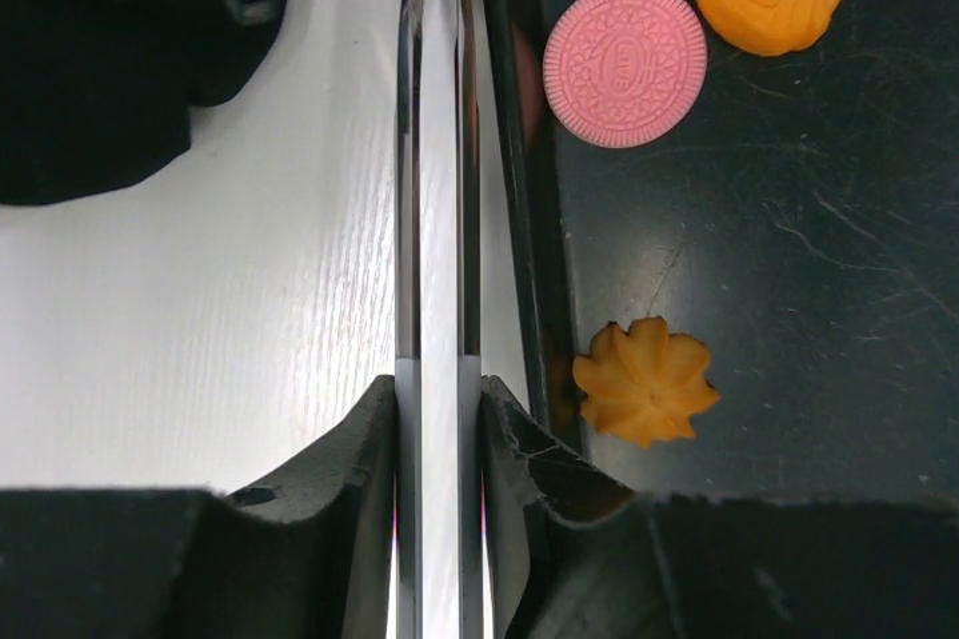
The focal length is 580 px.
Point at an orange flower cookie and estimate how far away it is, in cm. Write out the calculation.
Position in the image: (644, 379)
Edge pixels: (583, 395), (708, 367)
Size in pixels = sqrt((708 - 583)**2 + (395 - 367)**2) = 128 px
Actual size ~ 4.0 cm
Depth = focal length * actual size / size in pixels = 580 * 4.0 / 128 = 18.1 cm
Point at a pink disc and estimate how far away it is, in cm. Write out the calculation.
Position in the image: (626, 71)
Edge pixels: (543, 73), (703, 73)
Size in pixels = 703 - 543 = 160 px
Actual size ~ 4.4 cm
Depth = focal length * actual size / size in pixels = 580 * 4.4 / 160 = 15.9 cm
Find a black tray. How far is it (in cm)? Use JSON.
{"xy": [816, 264], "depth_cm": 17.2}
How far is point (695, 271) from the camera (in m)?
0.178
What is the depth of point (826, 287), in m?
0.173
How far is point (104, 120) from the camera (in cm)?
16.3
